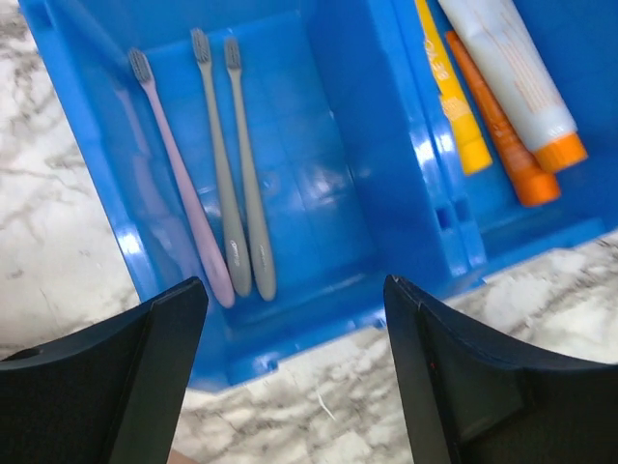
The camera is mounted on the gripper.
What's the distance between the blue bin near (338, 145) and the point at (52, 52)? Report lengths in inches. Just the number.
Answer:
7.1
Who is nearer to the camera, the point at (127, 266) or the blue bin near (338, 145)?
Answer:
point at (127, 266)
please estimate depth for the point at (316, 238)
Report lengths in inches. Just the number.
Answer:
11.3
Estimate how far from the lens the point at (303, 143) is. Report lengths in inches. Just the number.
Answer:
11.0
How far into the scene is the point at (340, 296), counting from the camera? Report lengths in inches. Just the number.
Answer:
11.0
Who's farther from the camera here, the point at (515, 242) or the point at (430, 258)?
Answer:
point at (515, 242)
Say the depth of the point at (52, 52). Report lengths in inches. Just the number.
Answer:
6.0
